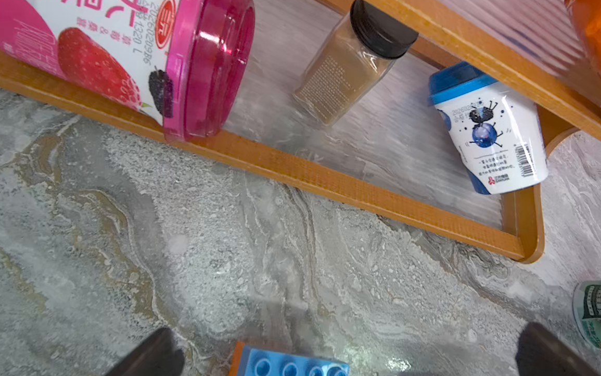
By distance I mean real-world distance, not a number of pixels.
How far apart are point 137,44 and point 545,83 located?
214mm

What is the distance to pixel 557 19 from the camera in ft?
0.693

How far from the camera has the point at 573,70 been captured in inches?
7.96

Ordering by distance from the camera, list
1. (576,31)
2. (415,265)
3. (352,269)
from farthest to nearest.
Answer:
(415,265) → (352,269) → (576,31)

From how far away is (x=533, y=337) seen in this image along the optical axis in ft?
0.283

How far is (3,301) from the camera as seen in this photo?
21.3 cm

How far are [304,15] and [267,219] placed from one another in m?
0.175

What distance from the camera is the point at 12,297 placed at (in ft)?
0.703

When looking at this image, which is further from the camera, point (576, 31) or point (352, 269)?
point (352, 269)

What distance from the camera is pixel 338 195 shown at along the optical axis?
268 millimetres

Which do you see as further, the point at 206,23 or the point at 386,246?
the point at 386,246

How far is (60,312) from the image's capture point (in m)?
0.220

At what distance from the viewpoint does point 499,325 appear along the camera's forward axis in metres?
0.327

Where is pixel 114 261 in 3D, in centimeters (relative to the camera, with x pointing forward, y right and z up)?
(23.3, -10.7, -3.8)

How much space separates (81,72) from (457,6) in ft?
0.655

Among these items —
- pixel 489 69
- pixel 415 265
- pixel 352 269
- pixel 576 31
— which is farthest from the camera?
pixel 415 265

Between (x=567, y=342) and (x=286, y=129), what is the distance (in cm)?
36.0

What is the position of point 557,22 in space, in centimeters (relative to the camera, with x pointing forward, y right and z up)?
(21.0, 17.8, 10.7)

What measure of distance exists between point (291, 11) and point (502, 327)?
33.9 cm

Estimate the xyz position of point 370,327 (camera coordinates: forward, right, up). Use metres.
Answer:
(0.281, 0.056, -0.100)

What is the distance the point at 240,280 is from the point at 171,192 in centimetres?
7.2

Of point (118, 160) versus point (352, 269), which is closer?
point (118, 160)

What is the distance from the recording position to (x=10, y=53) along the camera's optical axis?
199 mm
